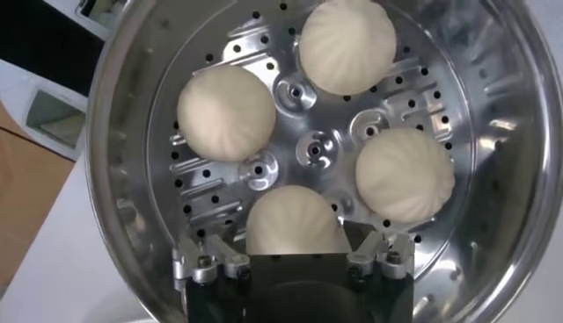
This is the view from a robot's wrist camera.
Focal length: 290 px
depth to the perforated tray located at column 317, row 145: 0.250 meters
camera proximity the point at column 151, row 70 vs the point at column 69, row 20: the point at column 151, row 70
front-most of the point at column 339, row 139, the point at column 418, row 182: the point at column 418, row 182
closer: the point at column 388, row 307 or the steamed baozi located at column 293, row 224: the point at column 388, row 307
